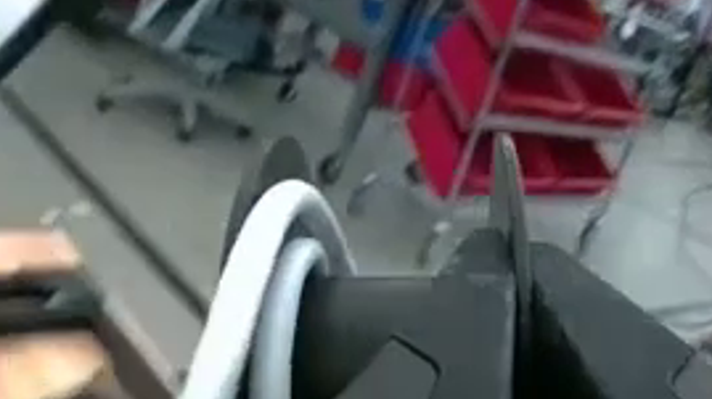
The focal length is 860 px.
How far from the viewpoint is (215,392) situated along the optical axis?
9.2cm

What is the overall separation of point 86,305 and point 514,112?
2627 mm

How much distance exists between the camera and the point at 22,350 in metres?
0.744

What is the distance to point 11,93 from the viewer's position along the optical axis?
11.613ft

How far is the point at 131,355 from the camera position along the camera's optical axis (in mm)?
764

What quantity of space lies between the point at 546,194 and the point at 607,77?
59.5cm

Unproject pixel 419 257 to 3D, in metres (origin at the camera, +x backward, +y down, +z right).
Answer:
(-3.254, 0.215, 0.247)

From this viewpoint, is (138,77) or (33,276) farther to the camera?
(138,77)

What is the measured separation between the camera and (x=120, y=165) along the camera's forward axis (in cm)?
322.3

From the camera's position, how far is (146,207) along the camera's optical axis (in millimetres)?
2953

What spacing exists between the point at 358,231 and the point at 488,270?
323.0cm

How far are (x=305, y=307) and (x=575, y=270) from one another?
0.037m

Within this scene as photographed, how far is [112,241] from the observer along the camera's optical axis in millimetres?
2669

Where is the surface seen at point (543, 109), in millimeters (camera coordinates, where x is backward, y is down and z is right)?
(-3323, -358, 748)

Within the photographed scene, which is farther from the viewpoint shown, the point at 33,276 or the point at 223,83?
the point at 223,83

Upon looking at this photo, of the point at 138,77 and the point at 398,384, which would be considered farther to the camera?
the point at 138,77

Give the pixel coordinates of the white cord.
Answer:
[268, 244]

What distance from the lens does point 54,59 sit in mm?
4143
